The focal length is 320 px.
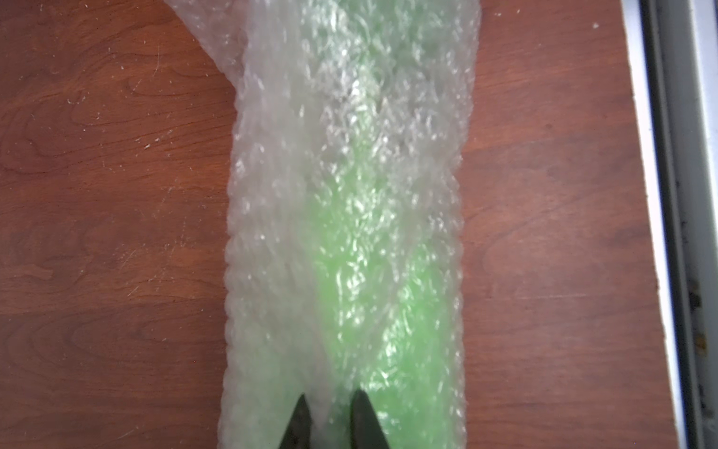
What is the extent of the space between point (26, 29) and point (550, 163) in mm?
348

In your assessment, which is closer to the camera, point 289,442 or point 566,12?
point 289,442

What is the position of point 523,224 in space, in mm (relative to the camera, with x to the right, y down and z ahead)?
(78, 0, 159)

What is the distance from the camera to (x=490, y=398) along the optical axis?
16.1 centimetres

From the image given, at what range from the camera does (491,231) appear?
0.161 m

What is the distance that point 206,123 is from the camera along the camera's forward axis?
18.4cm

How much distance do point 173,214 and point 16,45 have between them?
178mm

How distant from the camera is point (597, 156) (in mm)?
154

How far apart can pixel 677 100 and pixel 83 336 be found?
356mm

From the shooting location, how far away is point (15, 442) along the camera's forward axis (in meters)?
0.212

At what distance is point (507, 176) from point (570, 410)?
10.6cm

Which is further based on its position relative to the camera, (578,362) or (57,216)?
(57,216)

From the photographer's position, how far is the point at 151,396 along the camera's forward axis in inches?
7.54

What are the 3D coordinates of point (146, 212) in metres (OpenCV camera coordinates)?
(-0.135, -0.007, 0.192)

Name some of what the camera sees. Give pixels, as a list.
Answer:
- neon green wine glass (359, 273)

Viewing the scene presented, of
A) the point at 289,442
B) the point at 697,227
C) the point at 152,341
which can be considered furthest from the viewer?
the point at 152,341

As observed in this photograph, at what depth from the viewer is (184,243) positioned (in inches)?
7.36

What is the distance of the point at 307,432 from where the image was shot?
7.7 centimetres
